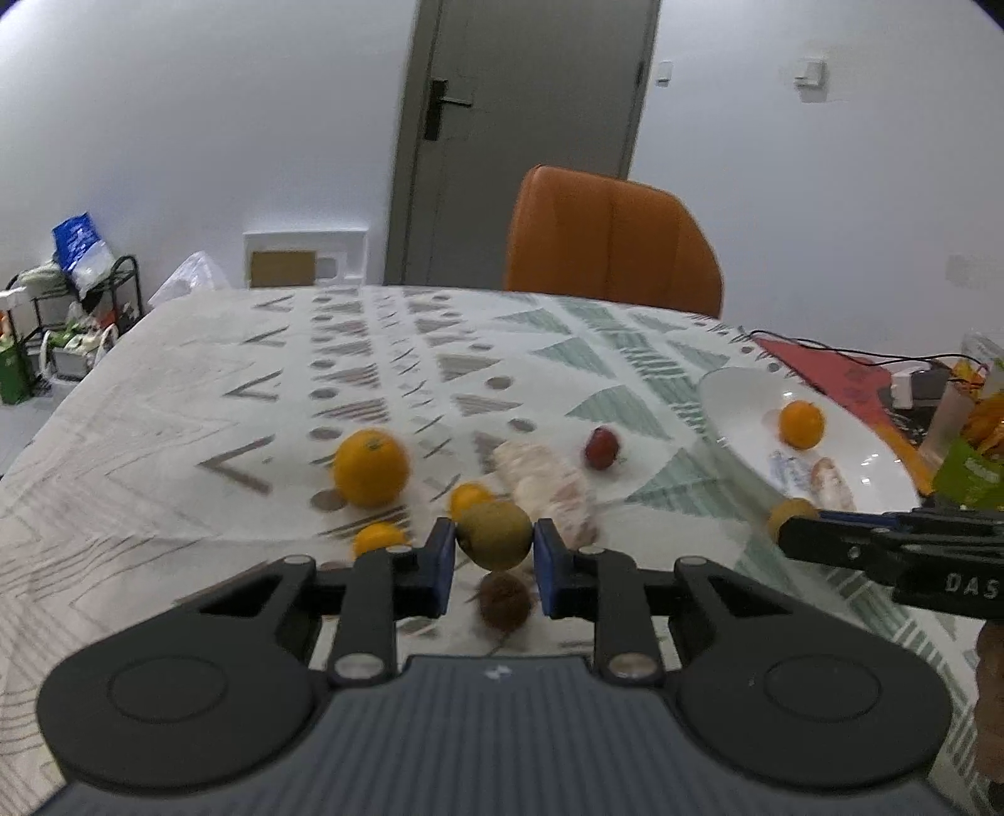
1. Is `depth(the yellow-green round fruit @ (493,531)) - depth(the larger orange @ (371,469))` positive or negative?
negative
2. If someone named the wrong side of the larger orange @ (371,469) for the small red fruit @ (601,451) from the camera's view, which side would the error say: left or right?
left
